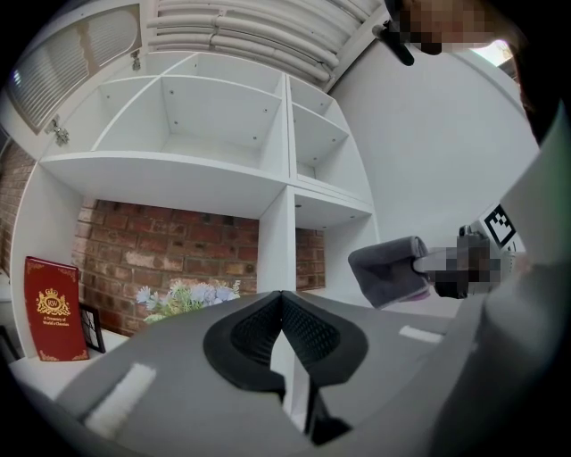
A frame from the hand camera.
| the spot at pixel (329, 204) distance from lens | 0.301 m |
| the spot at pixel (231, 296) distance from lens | 0.250 m |
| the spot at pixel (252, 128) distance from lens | 0.432 m |
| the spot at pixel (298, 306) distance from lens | 0.081 m |
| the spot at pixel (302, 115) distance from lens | 0.382 m |
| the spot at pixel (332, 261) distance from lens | 0.478 m |
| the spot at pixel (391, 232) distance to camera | 0.571 m |
